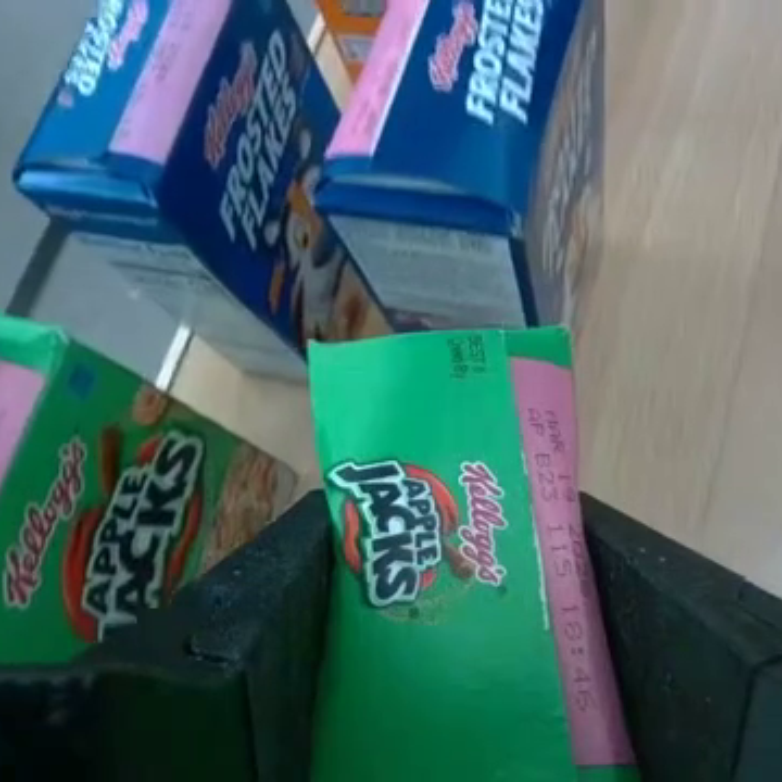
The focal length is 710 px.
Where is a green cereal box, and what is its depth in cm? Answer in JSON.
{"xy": [470, 685], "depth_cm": 8.1}
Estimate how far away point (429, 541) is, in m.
0.09
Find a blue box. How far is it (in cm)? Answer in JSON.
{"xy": [170, 161], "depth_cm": 14.9}
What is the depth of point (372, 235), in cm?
13.9
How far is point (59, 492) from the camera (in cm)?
14.5
